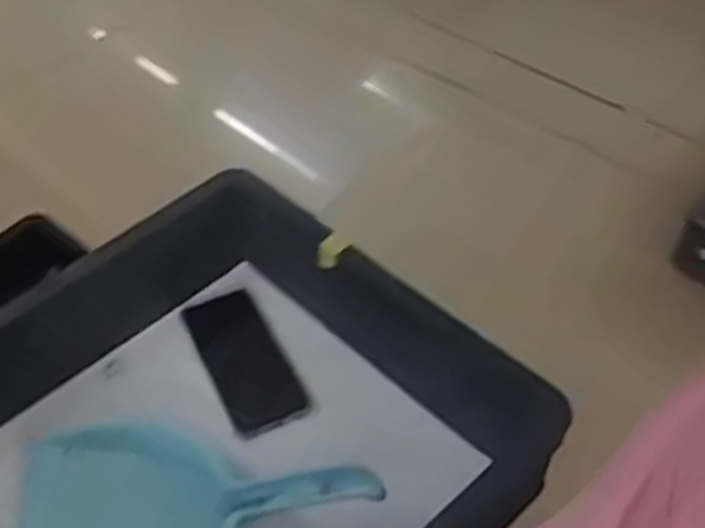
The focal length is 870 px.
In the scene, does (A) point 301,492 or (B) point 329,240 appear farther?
(B) point 329,240

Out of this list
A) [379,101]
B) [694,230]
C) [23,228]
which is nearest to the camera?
[23,228]

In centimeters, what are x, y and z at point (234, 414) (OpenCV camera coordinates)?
(-11.1, 14.0, 79.9)

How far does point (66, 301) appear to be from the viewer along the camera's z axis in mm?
763

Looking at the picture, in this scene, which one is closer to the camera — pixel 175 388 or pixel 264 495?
pixel 264 495

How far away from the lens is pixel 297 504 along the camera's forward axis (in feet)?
2.192

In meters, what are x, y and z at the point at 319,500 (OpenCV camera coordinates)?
(-0.026, 0.185, 0.676)

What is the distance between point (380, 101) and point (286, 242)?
1.832 m

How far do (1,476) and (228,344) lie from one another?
235 mm

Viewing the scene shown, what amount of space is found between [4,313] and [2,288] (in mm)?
547

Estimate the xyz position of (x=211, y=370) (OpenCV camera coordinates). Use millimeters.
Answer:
(-136, 102, 823)

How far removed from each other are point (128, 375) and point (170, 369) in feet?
0.132

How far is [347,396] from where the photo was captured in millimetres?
803

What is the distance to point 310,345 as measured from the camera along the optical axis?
2.755 feet

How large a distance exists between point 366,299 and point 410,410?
112 mm

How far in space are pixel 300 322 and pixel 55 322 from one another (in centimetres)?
23.6

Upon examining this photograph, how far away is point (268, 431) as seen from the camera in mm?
775

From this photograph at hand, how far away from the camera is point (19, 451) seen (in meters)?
0.738

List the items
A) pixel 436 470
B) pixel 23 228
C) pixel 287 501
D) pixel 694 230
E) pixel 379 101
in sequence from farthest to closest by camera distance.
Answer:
pixel 379 101
pixel 694 230
pixel 23 228
pixel 436 470
pixel 287 501

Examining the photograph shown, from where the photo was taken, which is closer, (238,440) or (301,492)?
(301,492)

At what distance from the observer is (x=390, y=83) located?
2.487 meters

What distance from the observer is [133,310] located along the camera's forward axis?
80.4cm

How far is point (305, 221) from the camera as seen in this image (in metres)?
0.800
